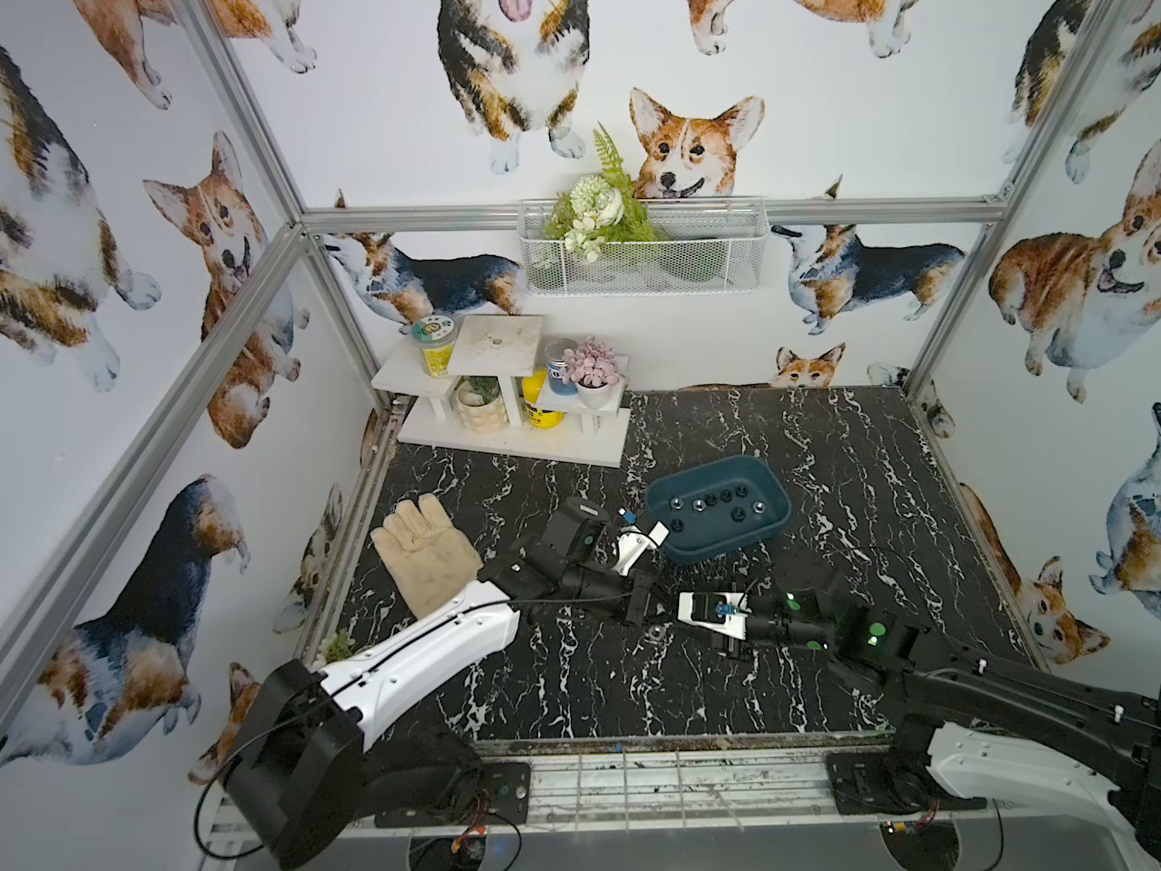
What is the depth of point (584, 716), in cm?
81.7
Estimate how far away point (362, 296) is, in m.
1.071
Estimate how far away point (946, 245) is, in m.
1.028
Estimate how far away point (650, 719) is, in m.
0.816
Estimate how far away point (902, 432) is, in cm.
117.7
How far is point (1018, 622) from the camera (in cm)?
95.7
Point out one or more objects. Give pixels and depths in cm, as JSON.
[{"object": "yellow round toy", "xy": [533, 385], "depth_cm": 106.5}, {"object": "green white artificial flowers", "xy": [603, 206], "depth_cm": 78.8}, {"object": "pink flowers in white pot", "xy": [592, 366], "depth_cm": 91.5}, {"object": "green yellow snack cup", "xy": [436, 334], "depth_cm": 99.5}, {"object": "woven basket with plant", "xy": [482, 408], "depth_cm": 110.6}, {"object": "white tiered display shelf", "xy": [496, 398], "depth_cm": 110.8}]
